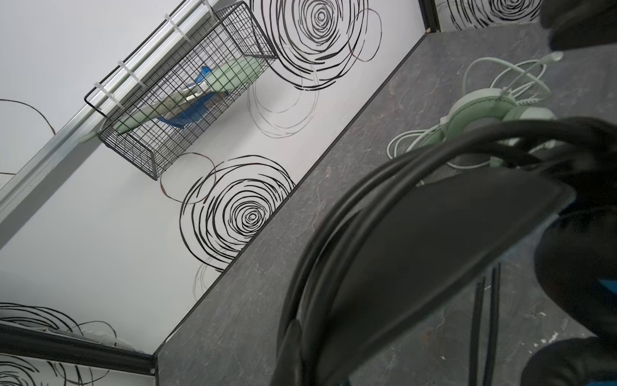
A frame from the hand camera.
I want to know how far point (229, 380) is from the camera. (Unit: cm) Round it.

Maybe 49cm.

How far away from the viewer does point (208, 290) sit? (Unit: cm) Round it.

It's 68cm away.

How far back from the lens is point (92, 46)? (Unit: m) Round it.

I'd say 0.42m.

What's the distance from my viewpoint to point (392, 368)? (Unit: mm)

Roughly 355mm.

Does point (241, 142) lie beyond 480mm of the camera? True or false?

true

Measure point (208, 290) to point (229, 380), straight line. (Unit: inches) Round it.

Roughly 10in.

